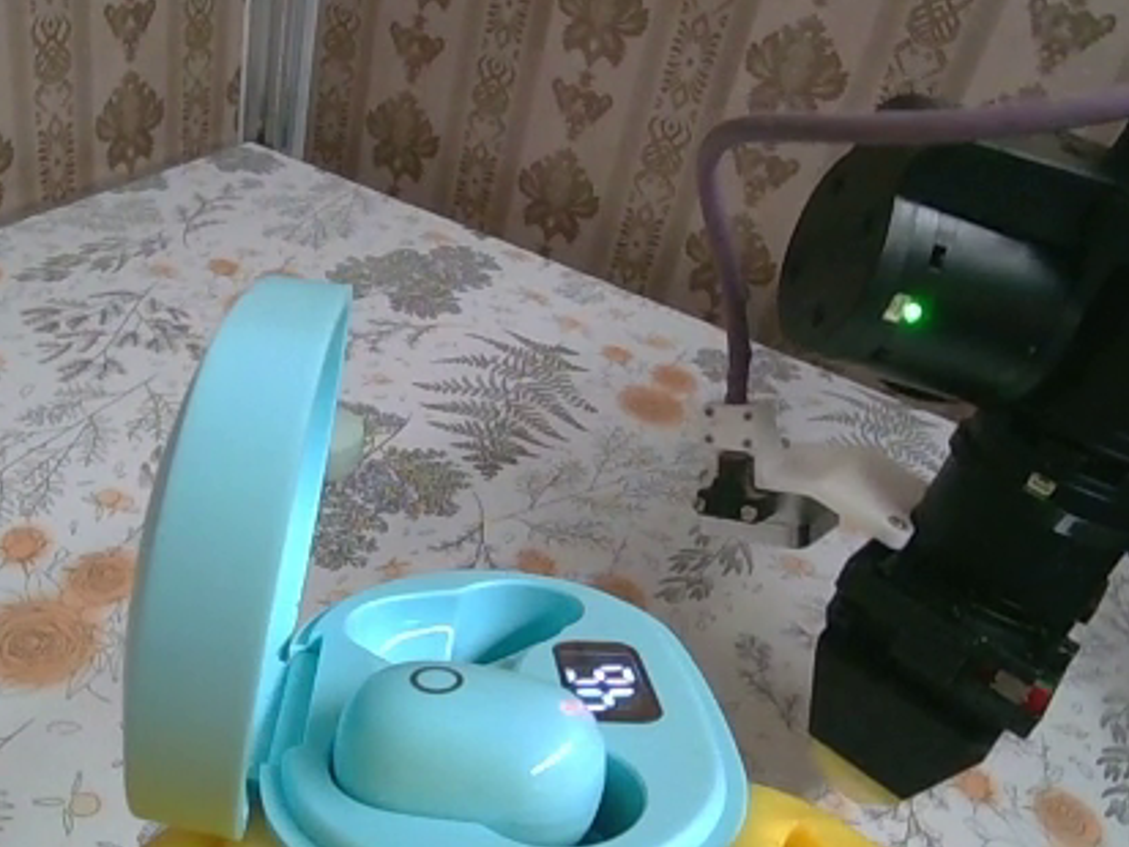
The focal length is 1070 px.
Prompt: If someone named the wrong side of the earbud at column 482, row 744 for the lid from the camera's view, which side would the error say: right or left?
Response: right

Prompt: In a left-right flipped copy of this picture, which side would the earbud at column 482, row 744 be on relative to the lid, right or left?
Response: left

